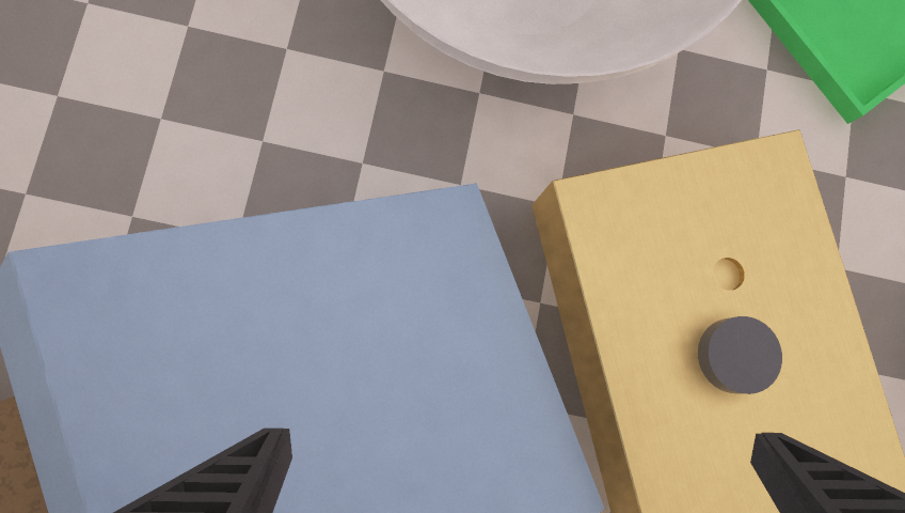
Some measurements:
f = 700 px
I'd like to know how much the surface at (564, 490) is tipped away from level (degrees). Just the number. 36
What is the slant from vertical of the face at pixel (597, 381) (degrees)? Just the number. 0
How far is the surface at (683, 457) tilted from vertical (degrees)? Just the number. 90
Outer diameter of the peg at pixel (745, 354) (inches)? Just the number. 1
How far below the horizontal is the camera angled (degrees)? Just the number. 79
